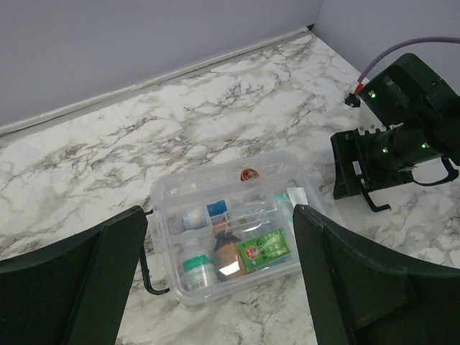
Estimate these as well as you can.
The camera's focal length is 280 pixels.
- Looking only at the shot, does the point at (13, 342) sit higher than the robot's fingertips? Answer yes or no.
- no
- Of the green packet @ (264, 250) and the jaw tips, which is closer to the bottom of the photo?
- the green packet @ (264, 250)
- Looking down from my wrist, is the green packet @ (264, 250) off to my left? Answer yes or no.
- no
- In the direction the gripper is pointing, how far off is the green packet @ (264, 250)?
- 64mm
